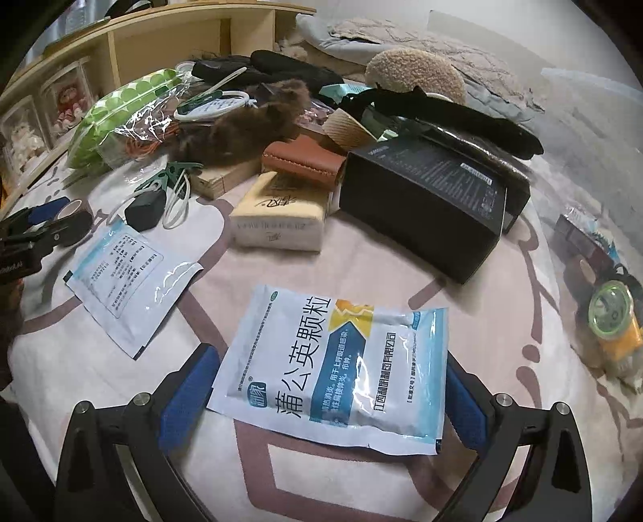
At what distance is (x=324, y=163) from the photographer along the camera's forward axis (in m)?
0.123

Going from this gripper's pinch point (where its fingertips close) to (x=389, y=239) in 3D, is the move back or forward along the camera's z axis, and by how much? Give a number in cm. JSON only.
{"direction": "forward", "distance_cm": 2.2}

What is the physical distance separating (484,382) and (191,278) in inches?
6.47

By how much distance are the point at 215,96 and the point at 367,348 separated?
277 mm

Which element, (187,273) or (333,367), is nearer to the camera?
(333,367)

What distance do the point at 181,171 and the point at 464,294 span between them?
0.235 metres

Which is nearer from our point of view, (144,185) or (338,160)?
(338,160)

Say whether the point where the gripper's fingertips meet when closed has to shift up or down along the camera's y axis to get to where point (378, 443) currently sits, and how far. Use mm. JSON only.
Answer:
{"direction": "down", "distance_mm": 26}

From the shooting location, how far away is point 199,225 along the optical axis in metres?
0.152

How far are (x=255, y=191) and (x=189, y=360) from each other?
104 mm

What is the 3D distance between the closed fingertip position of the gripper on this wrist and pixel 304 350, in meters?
0.033

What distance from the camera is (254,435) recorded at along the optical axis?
0.080 m

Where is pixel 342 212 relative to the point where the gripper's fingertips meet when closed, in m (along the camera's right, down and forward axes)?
(0.011, -0.080, 0.034)

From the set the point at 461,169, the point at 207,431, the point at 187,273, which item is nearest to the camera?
the point at 207,431

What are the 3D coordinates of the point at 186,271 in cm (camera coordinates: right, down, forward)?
(-7.7, -0.3, 12.5)

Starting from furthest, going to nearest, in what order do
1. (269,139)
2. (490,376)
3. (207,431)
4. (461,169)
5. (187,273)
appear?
(269,139) > (461,169) > (187,273) > (490,376) > (207,431)

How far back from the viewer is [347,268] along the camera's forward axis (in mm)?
135

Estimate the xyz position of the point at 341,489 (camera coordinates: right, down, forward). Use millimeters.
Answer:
(7, 81, 69)

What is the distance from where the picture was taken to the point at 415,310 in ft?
0.397

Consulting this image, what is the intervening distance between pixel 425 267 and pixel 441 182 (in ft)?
0.172

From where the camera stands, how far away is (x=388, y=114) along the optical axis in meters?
0.197

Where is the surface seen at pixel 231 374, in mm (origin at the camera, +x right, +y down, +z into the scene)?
(-39, 41, 94)

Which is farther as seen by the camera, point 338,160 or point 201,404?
point 338,160

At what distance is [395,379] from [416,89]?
0.272 metres

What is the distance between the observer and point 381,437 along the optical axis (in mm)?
78

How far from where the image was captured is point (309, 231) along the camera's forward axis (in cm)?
13.1

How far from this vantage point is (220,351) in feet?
0.329
